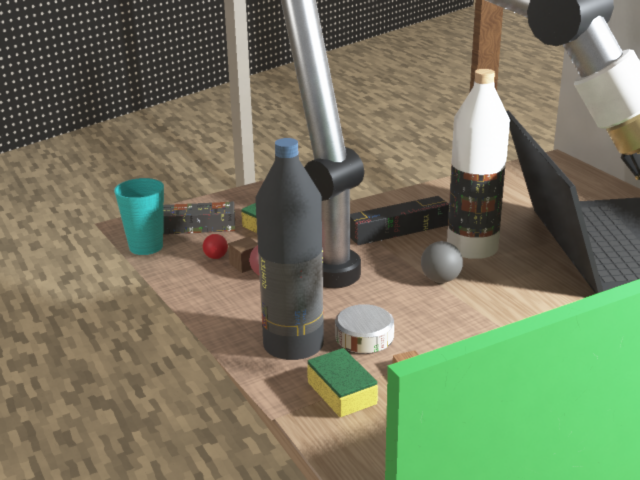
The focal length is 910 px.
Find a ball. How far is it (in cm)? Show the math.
Position in the image: (441, 262)
Edges: (421, 262), (462, 262)
Size in the image = 462 − 421 = 41 px
True size ≈ 6.4 cm
Distance from the camera = focal length × true size / size in the image = 910 × 6.4 / 41 = 142.0 cm
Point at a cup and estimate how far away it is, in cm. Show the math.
Position in the image: (142, 214)
Edges: (139, 178), (139, 254)
Size in the image = 254 − 178 = 76 px
True size ≈ 13.2 cm
Distance from the camera = focal length × true size / size in the image = 910 × 13.2 / 76 = 158.1 cm
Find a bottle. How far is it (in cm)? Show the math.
Position in the image: (478, 170)
Edges: (470, 257), (485, 69)
Size in the image = √((485 − 470)² + (257 − 69)²) = 189 px
True size ≈ 31.6 cm
Distance from the camera = focal length × true size / size in the image = 910 × 31.6 / 189 = 152.1 cm
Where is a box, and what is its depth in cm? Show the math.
Position in the image: (398, 220)
Edges: (396, 204), (402, 235)
Size in the image = √((402 − 396)² + (235 − 204)²) = 32 px
True size ≈ 5.5 cm
Distance from the camera = focal length × true size / size in the image = 910 × 5.5 / 32 = 156.4 cm
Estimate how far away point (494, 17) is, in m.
2.745
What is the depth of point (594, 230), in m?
1.590
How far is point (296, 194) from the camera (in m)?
1.176
